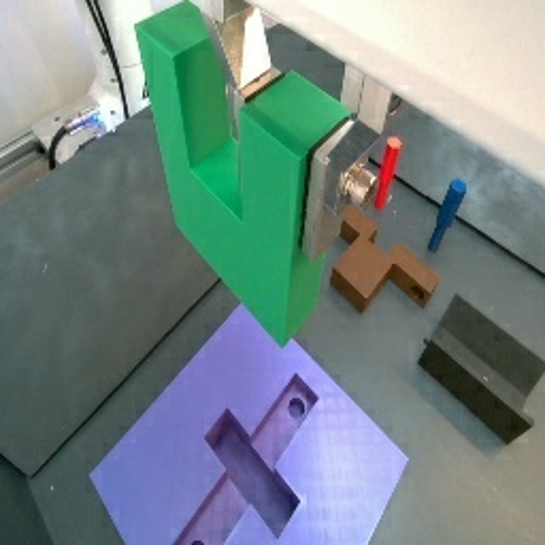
checking depth order, the spot at pixel 26,473 or the spot at pixel 414,124 nearer the camera? -> The spot at pixel 26,473.
distance from camera to the spot at pixel 492,273, in inches? -> 20.3 in.
Looking from the camera, how much further away is the spot at pixel 522,286 than the spot at pixel 414,475, in inches? -> 4.9 in.
Compute the depth of the spot at pixel 316,71 in camera coordinates. In inches, please. -> 28.9 in.
The spot at pixel 20,509 — depth, in inches? -> 13.2 in.
